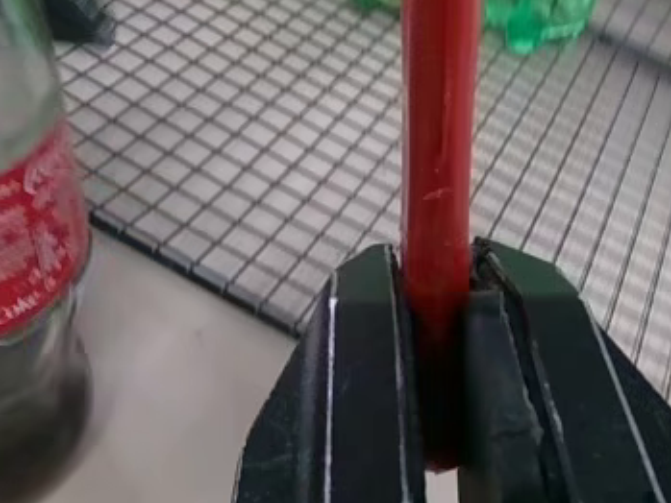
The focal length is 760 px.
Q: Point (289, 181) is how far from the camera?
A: 27.6 centimetres
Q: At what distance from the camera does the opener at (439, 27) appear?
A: 6.7 centimetres
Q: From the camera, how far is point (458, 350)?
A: 8.0 centimetres
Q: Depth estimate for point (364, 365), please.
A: 7.0 centimetres
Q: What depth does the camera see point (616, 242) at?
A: 29.7 centimetres
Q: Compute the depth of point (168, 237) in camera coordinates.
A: 24.6 centimetres
